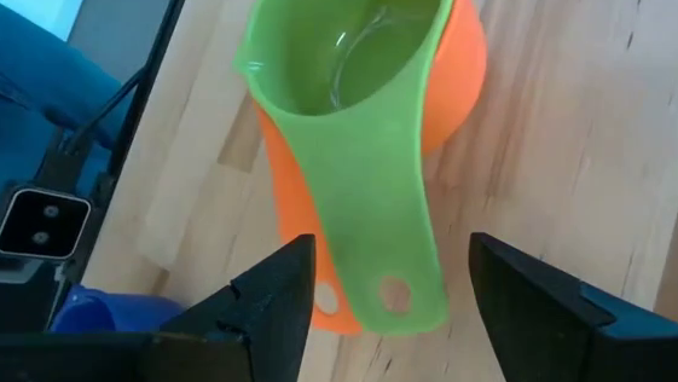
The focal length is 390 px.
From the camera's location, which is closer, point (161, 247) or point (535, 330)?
point (535, 330)

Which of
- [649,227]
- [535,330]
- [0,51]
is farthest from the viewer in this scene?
[0,51]

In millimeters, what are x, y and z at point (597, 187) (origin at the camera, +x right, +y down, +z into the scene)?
(85, -1, 123)

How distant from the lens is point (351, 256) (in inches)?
4.36

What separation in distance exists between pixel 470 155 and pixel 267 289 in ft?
0.35

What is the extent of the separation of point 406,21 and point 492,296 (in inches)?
4.62

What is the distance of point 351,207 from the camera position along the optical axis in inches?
4.33

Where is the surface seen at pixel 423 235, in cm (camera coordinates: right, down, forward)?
(2.2, 1.1, 10.1)

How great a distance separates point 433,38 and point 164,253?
0.682ft

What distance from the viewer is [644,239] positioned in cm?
11.3

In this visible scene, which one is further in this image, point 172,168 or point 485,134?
point 172,168

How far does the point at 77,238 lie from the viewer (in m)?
0.28

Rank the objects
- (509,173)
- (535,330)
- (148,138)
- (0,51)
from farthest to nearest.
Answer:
(0,51)
(148,138)
(509,173)
(535,330)

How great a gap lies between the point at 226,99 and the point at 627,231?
0.709 ft

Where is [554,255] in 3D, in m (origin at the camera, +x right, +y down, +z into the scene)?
(0.072, 0.021, 0.126)

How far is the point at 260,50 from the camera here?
0.15 meters

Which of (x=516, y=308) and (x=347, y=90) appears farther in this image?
(x=347, y=90)

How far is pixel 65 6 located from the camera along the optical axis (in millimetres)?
2671

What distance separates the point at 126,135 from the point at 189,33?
0.09 meters

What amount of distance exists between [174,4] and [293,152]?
0.851 ft

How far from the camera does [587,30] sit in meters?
0.14

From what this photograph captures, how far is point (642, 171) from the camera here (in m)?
0.12

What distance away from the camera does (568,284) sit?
72mm
